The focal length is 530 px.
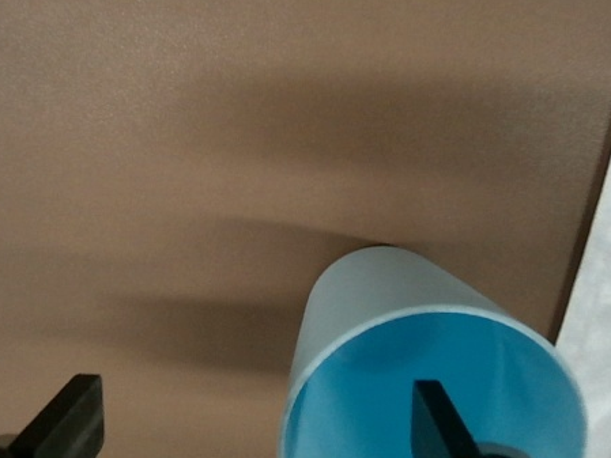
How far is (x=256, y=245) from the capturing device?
203mm

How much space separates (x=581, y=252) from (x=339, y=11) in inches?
5.17

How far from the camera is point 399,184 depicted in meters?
0.199

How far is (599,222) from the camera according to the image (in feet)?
0.666

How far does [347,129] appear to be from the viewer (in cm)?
19.3

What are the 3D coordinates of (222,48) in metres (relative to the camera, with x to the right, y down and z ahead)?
(-0.030, -0.065, 0.184)

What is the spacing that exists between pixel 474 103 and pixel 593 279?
0.277 ft

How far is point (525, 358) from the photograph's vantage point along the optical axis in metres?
0.155

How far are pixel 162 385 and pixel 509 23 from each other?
192mm

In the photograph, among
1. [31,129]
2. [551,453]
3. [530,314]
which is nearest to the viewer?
[551,453]

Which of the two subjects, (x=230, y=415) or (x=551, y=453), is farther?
(x=230, y=415)

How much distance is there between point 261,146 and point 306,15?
0.049 m

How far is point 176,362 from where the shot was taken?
0.215m

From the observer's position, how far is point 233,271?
206mm

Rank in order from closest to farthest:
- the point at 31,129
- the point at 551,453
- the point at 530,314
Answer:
the point at 551,453 → the point at 31,129 → the point at 530,314

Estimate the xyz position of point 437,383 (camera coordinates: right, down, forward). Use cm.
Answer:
(3.6, 4.2, 14.7)

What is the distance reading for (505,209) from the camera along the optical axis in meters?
0.203

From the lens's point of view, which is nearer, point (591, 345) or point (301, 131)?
point (301, 131)

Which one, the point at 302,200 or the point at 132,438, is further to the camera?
the point at 132,438

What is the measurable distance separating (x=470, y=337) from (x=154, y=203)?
0.129 meters

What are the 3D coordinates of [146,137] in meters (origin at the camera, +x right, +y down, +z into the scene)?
(-0.059, -0.034, 0.191)

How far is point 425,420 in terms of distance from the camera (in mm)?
139

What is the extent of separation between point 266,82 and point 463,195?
85mm
